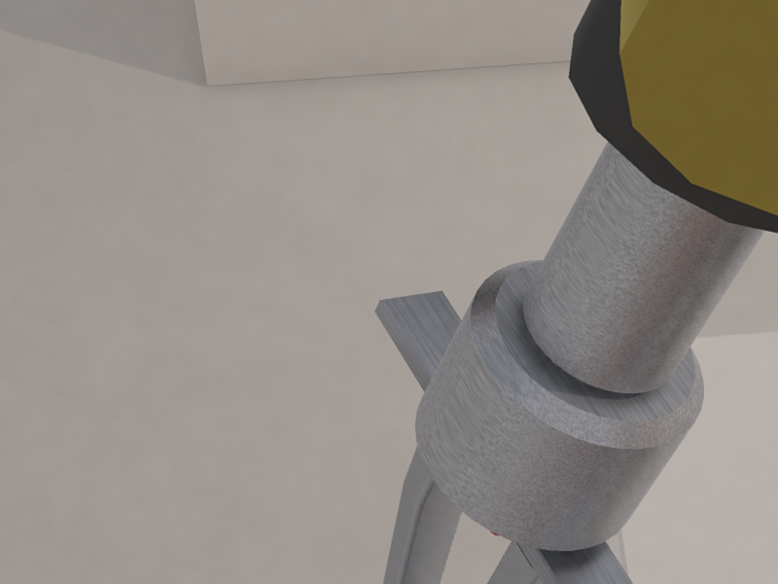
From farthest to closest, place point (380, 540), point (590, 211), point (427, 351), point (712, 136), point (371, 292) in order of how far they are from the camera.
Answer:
point (371, 292) > point (380, 540) > point (427, 351) > point (590, 211) > point (712, 136)

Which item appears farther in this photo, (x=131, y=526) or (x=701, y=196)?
(x=131, y=526)

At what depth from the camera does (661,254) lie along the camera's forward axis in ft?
1.359

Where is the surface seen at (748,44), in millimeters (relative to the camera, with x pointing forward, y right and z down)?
(334, 67, -46)

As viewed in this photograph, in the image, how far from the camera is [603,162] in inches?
16.61

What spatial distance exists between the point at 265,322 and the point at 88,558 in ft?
1.032

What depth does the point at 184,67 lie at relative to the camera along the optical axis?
2.091 m

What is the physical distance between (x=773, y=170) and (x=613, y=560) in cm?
15.1

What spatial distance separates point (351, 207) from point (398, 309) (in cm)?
146.9

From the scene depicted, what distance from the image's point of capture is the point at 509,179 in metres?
2.007

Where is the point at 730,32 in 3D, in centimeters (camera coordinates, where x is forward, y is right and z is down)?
(33.2, 6.3, -4.8)

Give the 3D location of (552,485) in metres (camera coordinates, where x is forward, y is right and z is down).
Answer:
(0.452, 0.041, 0.048)

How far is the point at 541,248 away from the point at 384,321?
1446 mm

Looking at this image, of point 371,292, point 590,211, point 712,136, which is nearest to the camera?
point 712,136

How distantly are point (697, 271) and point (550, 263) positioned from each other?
41mm

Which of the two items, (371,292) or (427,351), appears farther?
(371,292)

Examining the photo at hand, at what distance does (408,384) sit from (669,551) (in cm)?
102.3

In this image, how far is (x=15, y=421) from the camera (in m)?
1.854

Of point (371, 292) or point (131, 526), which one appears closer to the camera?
point (131, 526)

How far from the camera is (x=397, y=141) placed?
2035 mm

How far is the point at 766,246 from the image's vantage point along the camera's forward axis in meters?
1.959

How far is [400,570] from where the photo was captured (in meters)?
0.538

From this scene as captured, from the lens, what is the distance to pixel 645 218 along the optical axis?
411 mm
